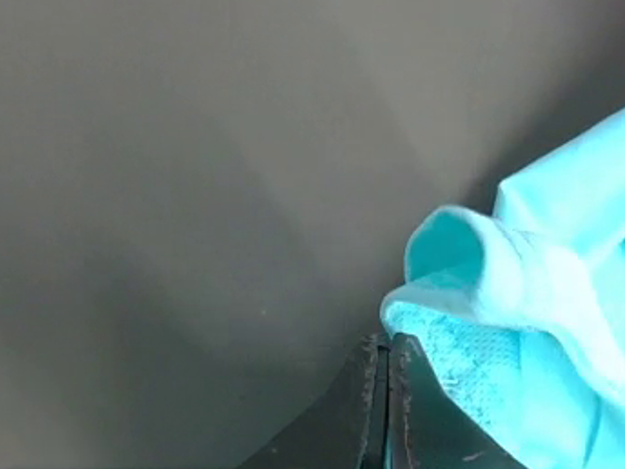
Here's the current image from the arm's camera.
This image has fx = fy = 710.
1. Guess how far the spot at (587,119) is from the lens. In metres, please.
Roughly 0.379 metres.
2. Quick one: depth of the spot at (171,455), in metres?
Roughly 0.261 metres from the viewpoint.
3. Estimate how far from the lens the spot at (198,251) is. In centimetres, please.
It's roughly 27.3 centimetres from the lens.
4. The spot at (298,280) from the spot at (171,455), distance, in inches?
Estimated: 3.2 inches.
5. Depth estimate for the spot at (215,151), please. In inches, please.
11.0 inches, roughly.
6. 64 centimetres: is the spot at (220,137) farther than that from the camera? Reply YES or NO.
NO
